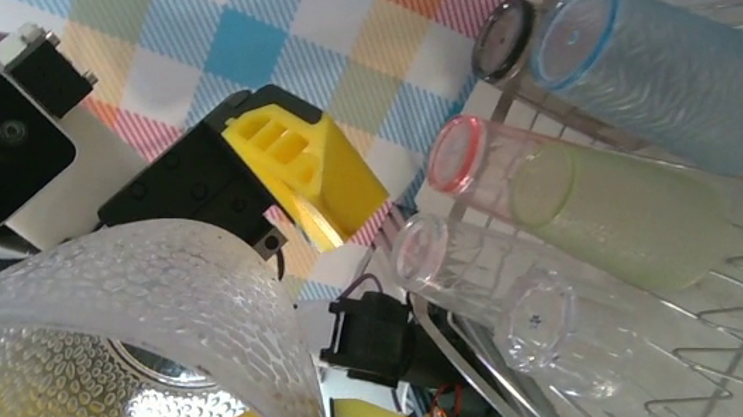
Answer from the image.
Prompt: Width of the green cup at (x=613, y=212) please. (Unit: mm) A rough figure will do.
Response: Approx. 68 mm.

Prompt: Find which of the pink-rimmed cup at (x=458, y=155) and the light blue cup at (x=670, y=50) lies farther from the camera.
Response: The pink-rimmed cup.

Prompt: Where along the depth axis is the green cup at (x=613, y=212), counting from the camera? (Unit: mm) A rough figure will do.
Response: Approx. 321 mm.

